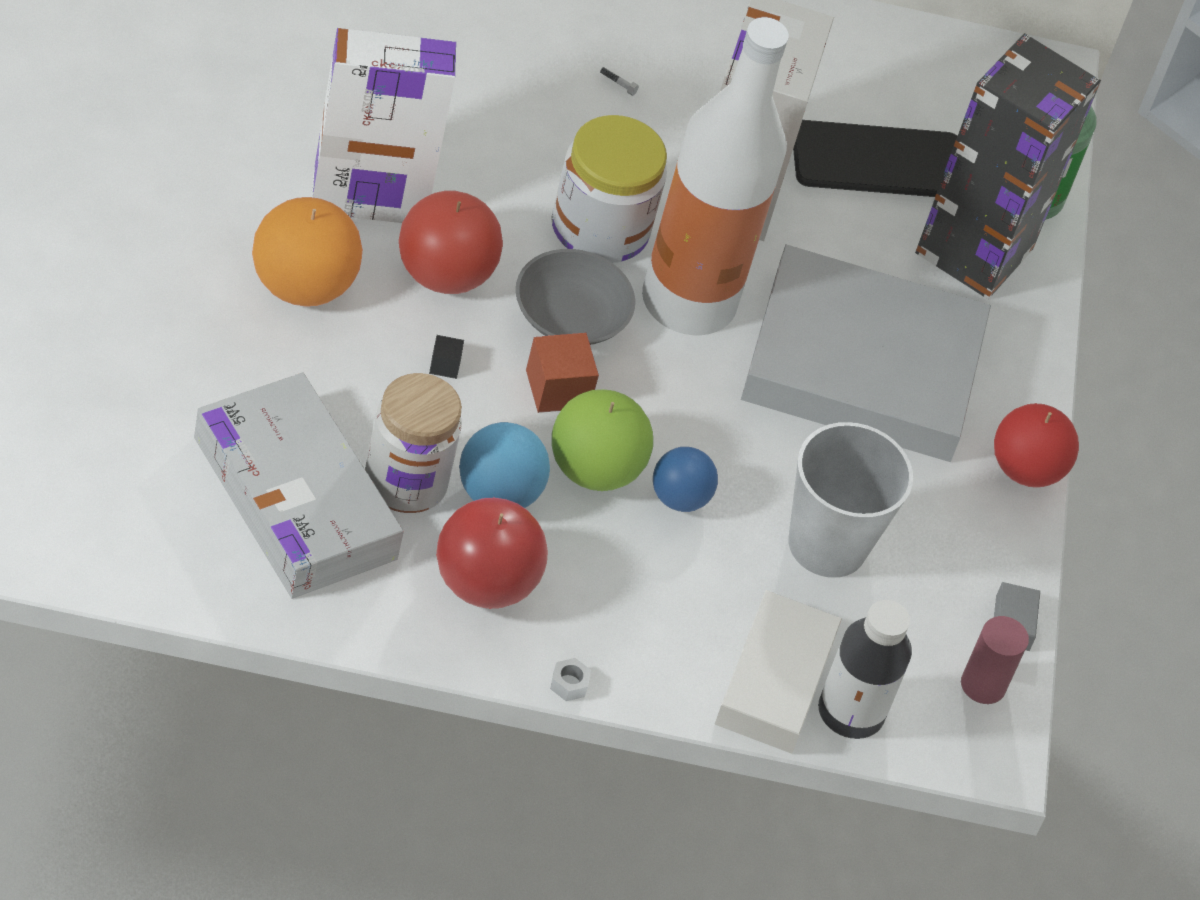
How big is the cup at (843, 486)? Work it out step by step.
Physical size ≈ 11.3 cm
Edges: (796, 558), (880, 432)
Size in pixels = √((880 - 796)² + (558 - 432)²) = 151 px
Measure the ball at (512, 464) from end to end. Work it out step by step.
Physical size ≈ 6.6 cm
Edges: (460, 457), (549, 469)
Size in pixels = √((549 - 460)² + (469 - 457)²) = 90 px
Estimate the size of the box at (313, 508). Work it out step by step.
Physical size ≈ 16.3 cm
Edges: (243, 392), (353, 575)
Size in pixels = √((353 - 243)² + (575 - 392)²) = 214 px
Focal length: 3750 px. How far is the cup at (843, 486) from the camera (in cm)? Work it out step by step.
Depth = focal length · physical size / size in pixels = 3750 · 11.3 / 151 = 280.6 cm
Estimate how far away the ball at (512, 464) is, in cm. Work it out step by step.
Depth = focal length · physical size / size in pixels = 3750 · 6.6 / 90 = 275.0 cm
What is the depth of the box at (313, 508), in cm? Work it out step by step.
Depth = focal length · physical size / size in pixels = 3750 · 16.3 / 214 = 285.6 cm
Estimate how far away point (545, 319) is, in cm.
288.2
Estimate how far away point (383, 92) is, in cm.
280.2
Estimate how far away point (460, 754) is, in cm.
365.3
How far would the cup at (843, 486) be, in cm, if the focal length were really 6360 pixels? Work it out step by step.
Depth = focal length · physical size / size in pixels = 6360 · 11.3 / 151 = 475.9 cm
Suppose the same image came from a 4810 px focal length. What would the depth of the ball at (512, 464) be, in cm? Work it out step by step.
Depth = focal length · physical size / size in pixels = 4810 · 6.6 / 90 = 352.7 cm
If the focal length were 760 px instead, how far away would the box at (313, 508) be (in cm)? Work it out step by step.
Depth = focal length · physical size / size in pixels = 760 · 16.3 / 214 = 57.9 cm
